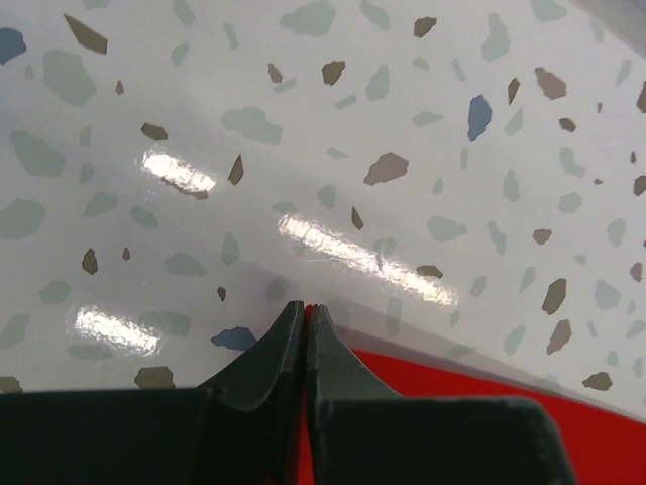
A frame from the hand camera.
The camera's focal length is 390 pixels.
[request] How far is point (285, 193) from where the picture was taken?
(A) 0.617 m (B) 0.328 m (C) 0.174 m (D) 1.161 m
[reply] C
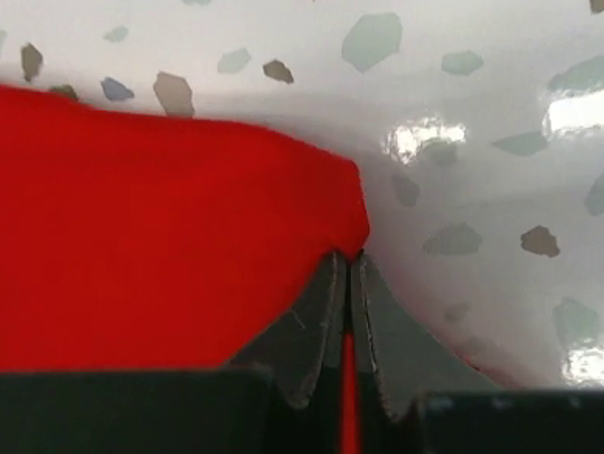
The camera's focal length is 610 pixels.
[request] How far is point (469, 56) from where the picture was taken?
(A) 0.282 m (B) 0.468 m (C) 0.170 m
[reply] C
